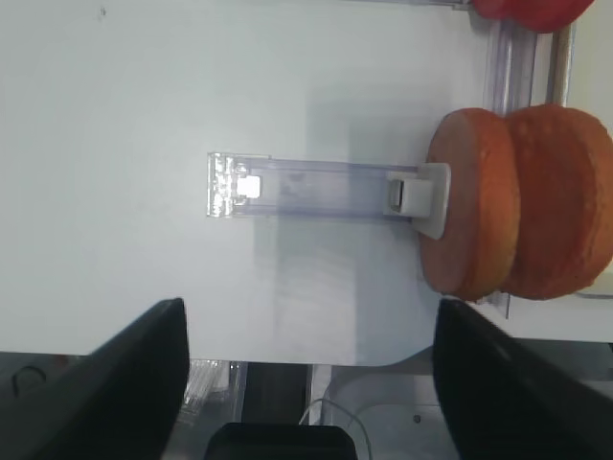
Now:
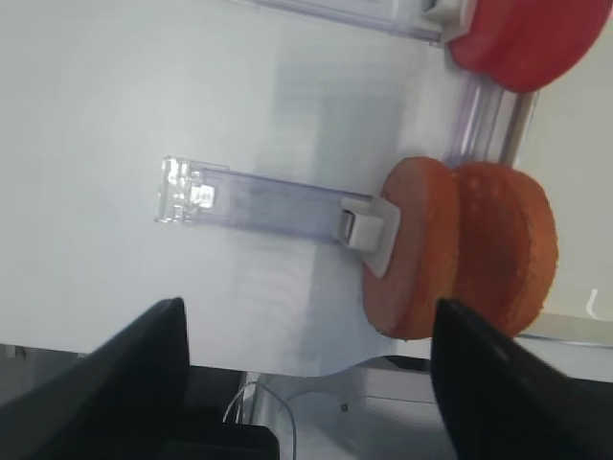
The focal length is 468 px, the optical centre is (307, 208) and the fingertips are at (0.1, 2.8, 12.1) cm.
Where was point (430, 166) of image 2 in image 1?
[475, 113]
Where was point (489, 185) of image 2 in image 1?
[540, 125]
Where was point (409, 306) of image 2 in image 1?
[473, 254]
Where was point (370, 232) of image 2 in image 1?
[421, 195]
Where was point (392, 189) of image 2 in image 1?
[437, 150]
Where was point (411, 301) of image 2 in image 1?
[474, 249]
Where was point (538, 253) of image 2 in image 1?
[605, 181]
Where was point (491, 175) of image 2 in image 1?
[540, 115]
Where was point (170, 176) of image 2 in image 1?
[217, 171]
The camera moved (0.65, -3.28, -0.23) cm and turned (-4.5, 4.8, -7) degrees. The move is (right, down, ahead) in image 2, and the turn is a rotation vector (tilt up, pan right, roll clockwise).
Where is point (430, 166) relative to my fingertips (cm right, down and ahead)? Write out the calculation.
In image 1: (475, 113)
Lens distortion: small
Without the rotation = (475, 113) rotated by (4.5, -4.8, 7) degrees = (447, 96)
Parallax in y = 96 - 166 = -70 px
Pixels from centre = 96 - 208 = -112 px
Depth = (focal length * move down - pixels from centre * move ahead) / parallax = (468 * (-3.28) - (-112) * (-0.23)) / (-70) = (-1535.04 - 25.76) / (-70) = -1560.8 / (-70) = 22.3 cm
Right of the camera = (x - centre x) * depth / focal length = (430 - 307) * 22.3 / 468 = 5.9 cm
Down from the camera = (y - centre y) * depth / focal length = (166 - 208) * 22.3 / 468 = -2.0 cm
From the fingertips = (right, down, depth) - fingertips = (5.9, -2.0, 22.3) - (0.1, 2.8, 12.1) = (5.8, -4.8, 10.2) cm
Between the fingers? no
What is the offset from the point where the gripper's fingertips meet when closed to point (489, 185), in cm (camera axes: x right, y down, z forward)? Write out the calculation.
In image 1: (540, 125)
Lens distortion: small
Without the rotation = (540, 125) rotated by (4.5, -4.8, 7) degrees = (506, 117)
Parallax in y = 117 - 185 = -68 px
Pixels from centre = 117 - 208 = -91 px
Depth = (focal length * move down - pixels from centre * move ahead) / parallax = (468 * (-3.28) - (-91) * (-0.23)) / (-68) = (-1535.04 - 20.93) / (-68) = -1555.97 / (-68) = 22.9 cm
Right of the camera = (x - centre x) * depth / focal length = (489 - 307) * 22.9 / 468 = 8.9 cm
Down from the camera = (y - centre y) * depth / focal length = (185 - 208) * 22.9 / 468 = -1.1 cm
From the fingertips = (right, down, depth) - fingertips = (8.9, -1.1, 22.9) - (0.1, 2.8, 12.1) = (8.8, -3.9, 10.8) cm
Between the fingers? no
